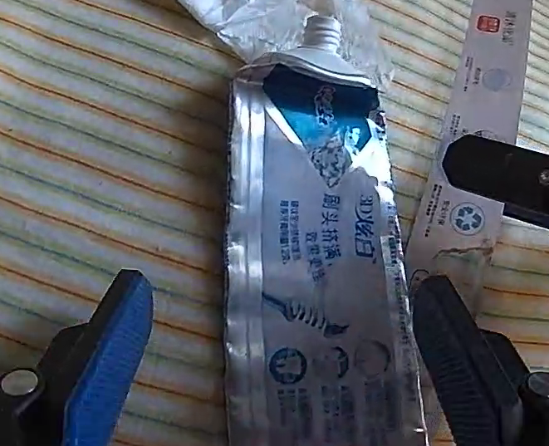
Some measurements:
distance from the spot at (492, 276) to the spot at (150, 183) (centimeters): 12.2
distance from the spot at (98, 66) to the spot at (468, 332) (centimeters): 13.0
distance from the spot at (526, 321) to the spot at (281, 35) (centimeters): 13.7
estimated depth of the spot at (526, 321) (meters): 0.170
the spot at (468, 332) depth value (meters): 0.090
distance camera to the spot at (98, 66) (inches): 5.9
